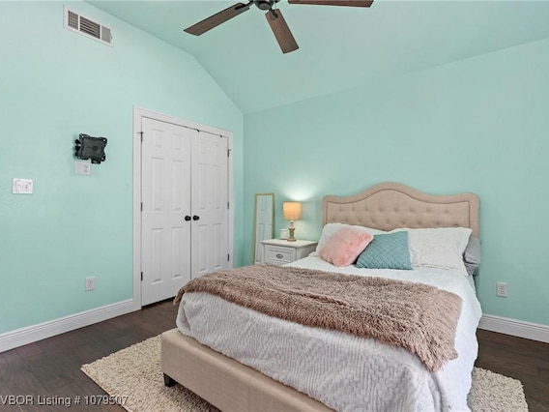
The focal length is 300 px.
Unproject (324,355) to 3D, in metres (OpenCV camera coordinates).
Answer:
(0.20, 0.61, 1.21)

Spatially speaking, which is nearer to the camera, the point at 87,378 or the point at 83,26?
the point at 87,378

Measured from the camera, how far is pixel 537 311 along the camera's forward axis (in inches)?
95.6

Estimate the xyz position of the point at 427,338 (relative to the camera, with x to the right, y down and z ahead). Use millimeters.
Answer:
(583, 502, 1111)

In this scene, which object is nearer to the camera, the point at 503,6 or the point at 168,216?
the point at 503,6

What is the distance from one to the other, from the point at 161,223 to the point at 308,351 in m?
2.72

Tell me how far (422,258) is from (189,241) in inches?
106

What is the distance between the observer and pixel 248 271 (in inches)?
83.1

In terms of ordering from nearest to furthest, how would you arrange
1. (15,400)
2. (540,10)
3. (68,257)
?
1. (15,400)
2. (540,10)
3. (68,257)

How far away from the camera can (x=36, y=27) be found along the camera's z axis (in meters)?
2.58

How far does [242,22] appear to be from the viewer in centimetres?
309

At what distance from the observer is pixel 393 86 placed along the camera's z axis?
317 centimetres

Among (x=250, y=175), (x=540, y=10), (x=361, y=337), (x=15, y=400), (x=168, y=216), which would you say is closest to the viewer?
(x=361, y=337)

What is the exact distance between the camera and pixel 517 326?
2.50 metres

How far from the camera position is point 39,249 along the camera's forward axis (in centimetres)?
261

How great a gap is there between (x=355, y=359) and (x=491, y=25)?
2865mm

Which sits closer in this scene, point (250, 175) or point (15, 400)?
point (15, 400)

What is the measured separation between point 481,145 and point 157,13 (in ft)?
11.1

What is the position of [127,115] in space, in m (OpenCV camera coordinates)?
(-1.54, -0.95, 3.20)

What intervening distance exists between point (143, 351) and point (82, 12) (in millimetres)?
3055

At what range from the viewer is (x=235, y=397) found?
146cm

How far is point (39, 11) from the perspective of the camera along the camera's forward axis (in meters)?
2.60

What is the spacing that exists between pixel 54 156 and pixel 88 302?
1.38 m
